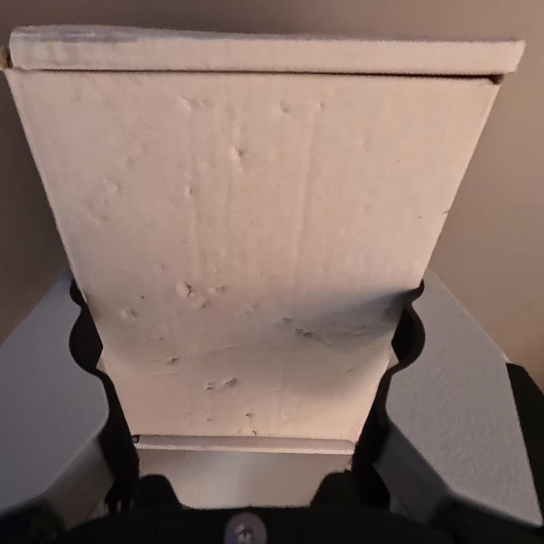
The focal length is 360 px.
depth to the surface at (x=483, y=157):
17.7 cm
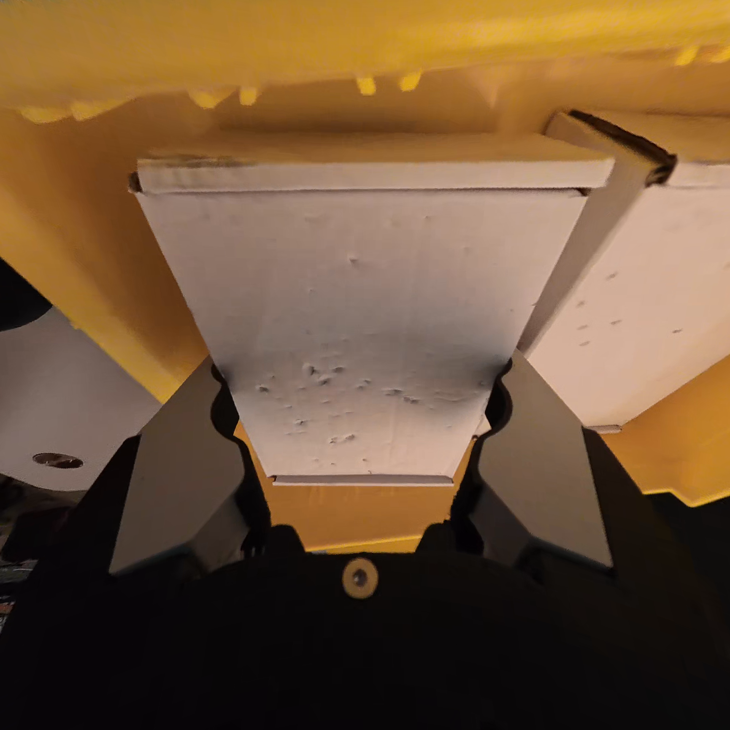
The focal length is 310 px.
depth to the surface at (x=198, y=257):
8.3 cm
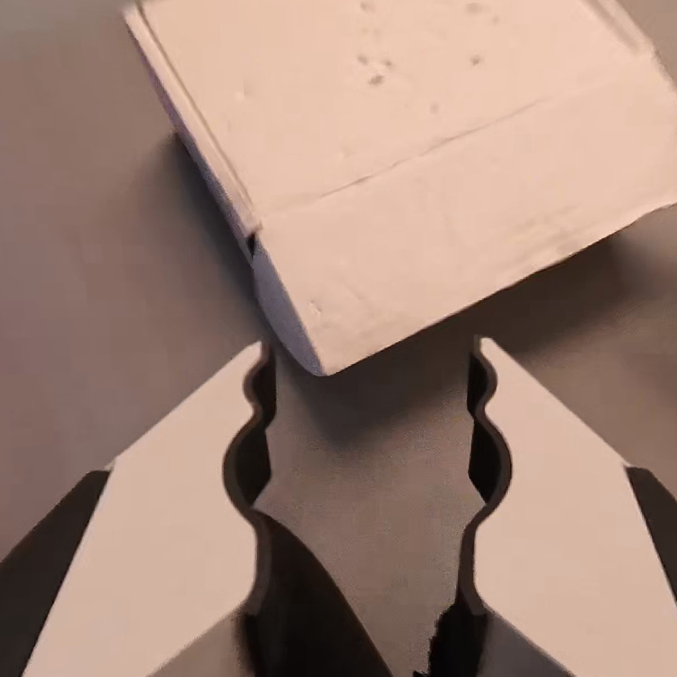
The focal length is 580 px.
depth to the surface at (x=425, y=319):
17.8 cm
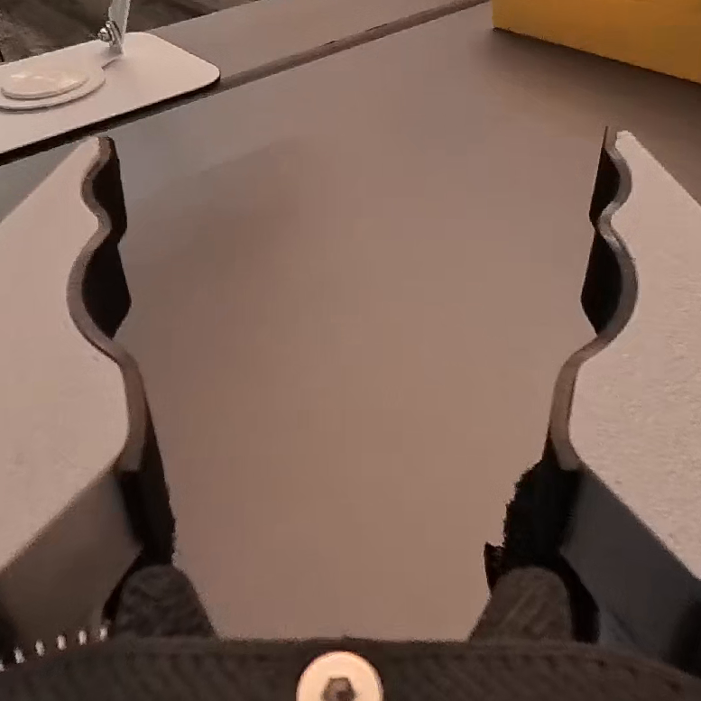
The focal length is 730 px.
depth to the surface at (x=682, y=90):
46.0 cm
